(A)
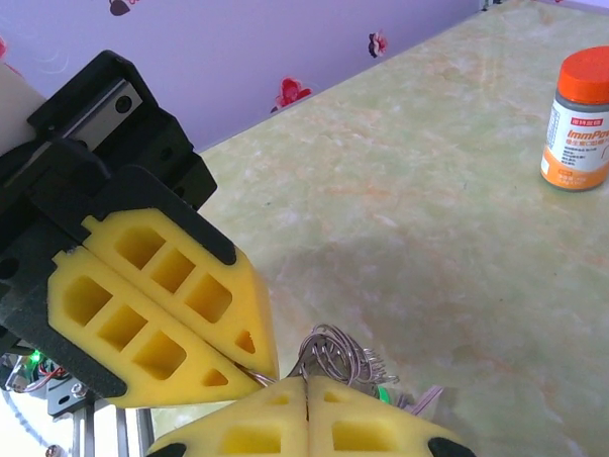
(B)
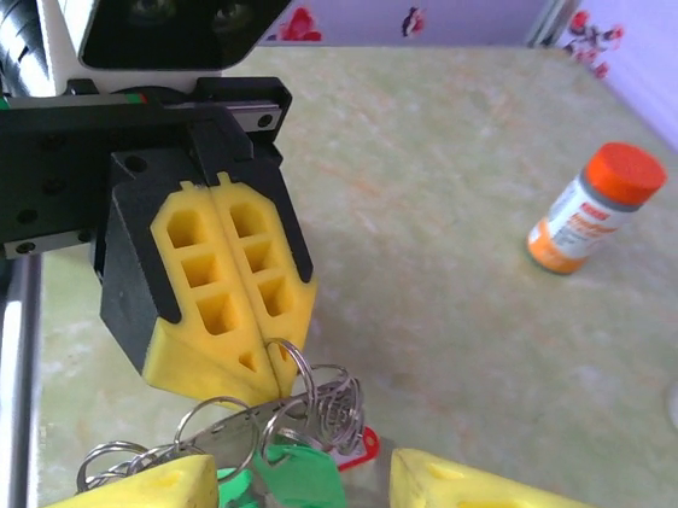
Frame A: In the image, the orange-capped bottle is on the right.
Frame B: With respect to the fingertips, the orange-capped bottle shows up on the right side of the frame.
